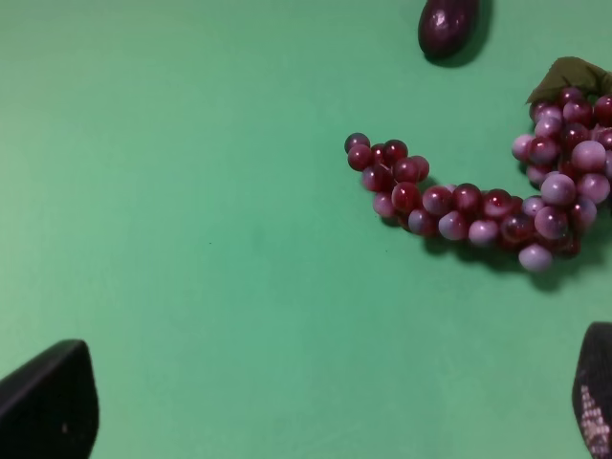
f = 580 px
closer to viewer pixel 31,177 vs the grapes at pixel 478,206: grapes at pixel 478,206
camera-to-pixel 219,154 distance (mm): 411
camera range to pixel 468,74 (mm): 440
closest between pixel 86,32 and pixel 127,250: pixel 127,250
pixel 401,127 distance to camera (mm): 412
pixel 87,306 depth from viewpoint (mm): 345
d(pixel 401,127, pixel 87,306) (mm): 238
